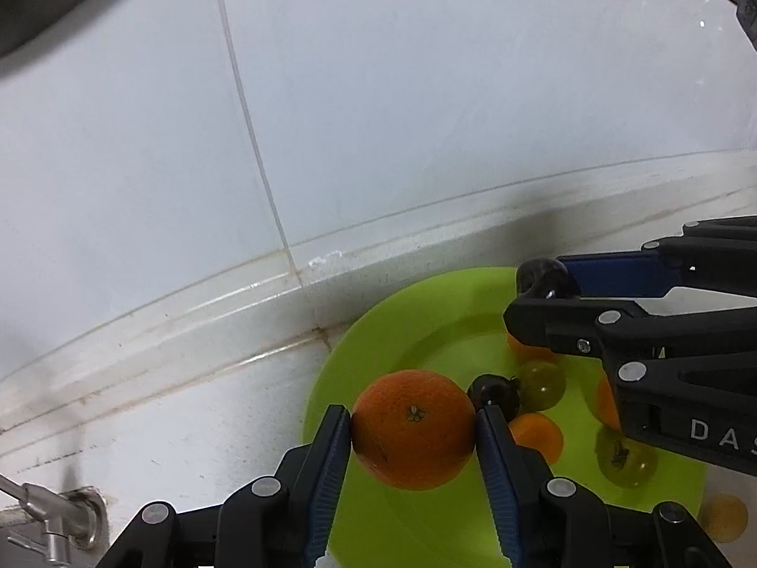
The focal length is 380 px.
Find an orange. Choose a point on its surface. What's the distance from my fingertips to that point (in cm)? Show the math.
Where the fingertips would meet: pixel (412, 418), depth ≈ 13.1 cm
Orange: pixel (411, 419), depth ≈ 10.5 cm
Forward = object depth - fingertip depth = 10.5 - 13.1 = -2.6 cm
Right of the fingertips ≈ 0.0 cm
Down from the fingertips ≈ -0.6 cm
Total distance = sqrt(forward^2 + right^2 + down^2) = sqrt((-2.6)^2 + 0.0^2 + (-0.6)^2) = 2.7 cm
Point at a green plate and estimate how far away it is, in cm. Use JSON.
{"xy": [425, 555], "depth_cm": 14.8}
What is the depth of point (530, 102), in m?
0.199
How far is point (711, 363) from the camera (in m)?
0.065
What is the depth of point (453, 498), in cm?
17.1
